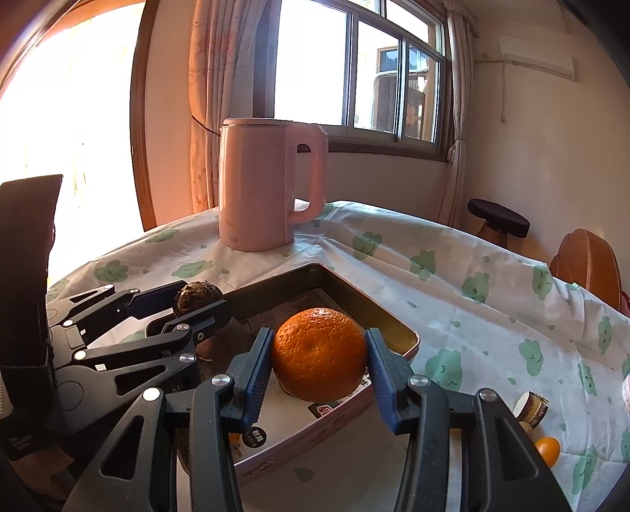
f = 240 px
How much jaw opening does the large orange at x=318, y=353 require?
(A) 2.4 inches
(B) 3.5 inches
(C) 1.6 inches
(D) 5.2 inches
C
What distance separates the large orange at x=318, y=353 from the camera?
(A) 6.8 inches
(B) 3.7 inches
B
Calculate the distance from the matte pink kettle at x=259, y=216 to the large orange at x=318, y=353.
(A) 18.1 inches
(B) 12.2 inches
B
